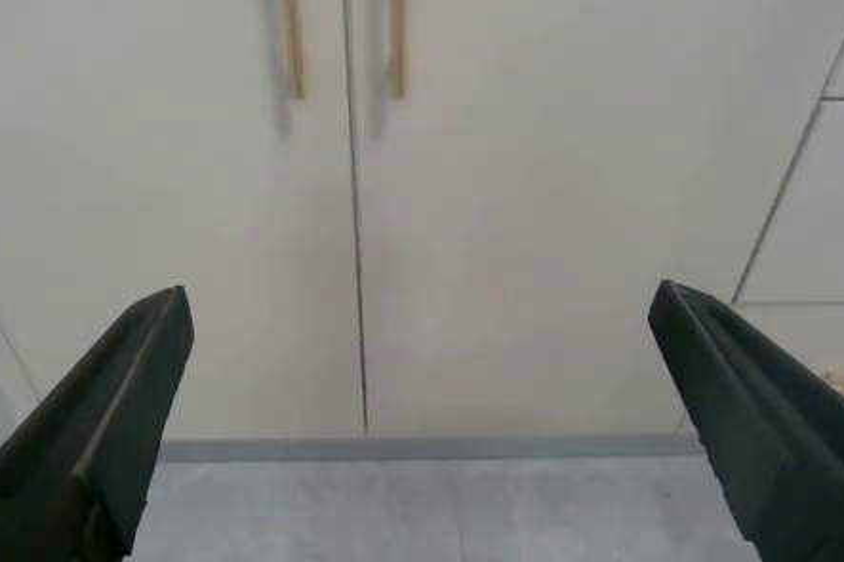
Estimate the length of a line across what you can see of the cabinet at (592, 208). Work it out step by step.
Real size ~ 39.5 cm
Opposite edges: (361, 208), (768, 208)
Size in pixels = 768 - 361 = 407 px
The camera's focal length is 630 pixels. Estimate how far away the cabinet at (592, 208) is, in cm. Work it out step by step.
Depth = focal length * real size / size in pixels = 630 * 39.5 / 407 = 61.1 cm
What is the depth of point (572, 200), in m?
0.593
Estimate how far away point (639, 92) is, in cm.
52.7
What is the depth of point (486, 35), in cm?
49.6
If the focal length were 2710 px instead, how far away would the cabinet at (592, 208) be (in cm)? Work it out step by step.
Depth = focal length * real size / size in pixels = 2710 * 39.5 / 407 = 263.0 cm
